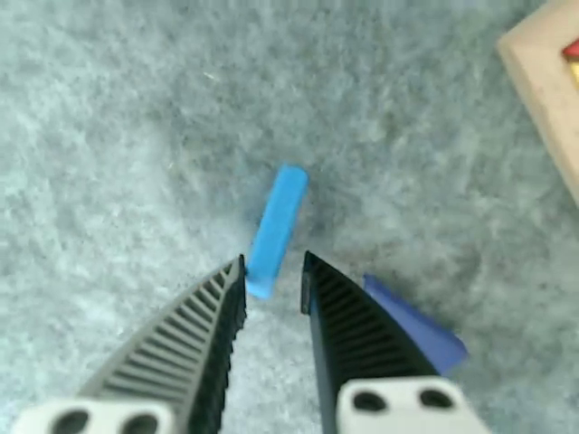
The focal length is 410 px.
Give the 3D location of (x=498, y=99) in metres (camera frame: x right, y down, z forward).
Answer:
(0.061, -0.034, 0.118)

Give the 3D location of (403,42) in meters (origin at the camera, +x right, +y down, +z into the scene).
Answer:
(0.031, -0.048, 0.112)

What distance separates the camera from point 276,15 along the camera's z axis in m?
0.109

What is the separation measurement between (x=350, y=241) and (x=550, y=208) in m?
0.065

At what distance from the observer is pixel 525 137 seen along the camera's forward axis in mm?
123

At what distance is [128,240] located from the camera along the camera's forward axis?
13.6 cm

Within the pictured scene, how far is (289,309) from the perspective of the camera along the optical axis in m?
0.148

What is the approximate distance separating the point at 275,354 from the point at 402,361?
0.080 m

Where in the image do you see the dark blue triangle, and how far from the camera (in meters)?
(424, 328), 0.142 meters

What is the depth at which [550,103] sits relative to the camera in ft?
0.364

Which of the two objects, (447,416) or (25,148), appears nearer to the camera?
(447,416)

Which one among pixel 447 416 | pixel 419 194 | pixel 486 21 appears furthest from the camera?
pixel 419 194

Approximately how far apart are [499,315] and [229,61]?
5.04 inches

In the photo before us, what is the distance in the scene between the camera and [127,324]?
0.150 metres

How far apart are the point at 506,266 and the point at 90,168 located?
0.461ft

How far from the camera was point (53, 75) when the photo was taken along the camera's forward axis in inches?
4.52

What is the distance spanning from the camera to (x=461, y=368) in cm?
16.1

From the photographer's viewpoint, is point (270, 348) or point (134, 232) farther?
point (270, 348)
